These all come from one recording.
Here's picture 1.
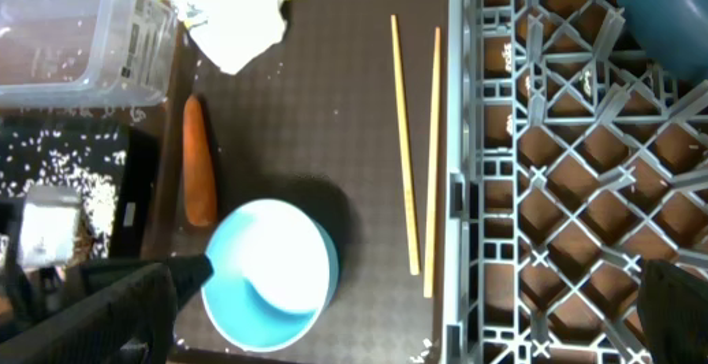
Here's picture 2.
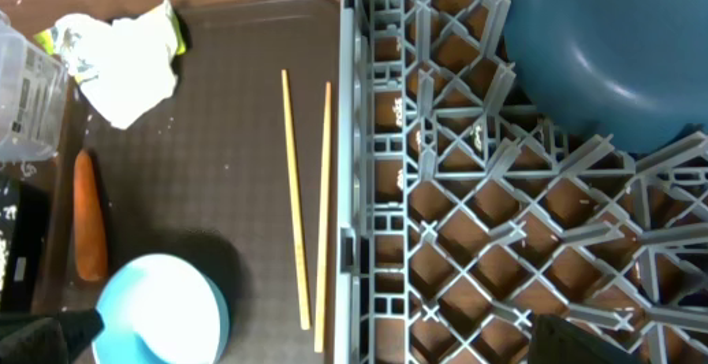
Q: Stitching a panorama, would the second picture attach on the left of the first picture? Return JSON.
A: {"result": "no"}
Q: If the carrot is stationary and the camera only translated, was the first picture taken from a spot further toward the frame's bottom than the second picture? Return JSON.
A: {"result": "yes"}
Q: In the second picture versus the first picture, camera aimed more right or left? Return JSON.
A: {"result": "right"}
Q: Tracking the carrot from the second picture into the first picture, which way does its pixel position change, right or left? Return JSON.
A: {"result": "right"}
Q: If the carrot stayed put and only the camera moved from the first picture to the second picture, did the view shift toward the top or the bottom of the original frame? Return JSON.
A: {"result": "the top"}
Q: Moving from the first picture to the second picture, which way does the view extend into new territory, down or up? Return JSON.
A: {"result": "up"}
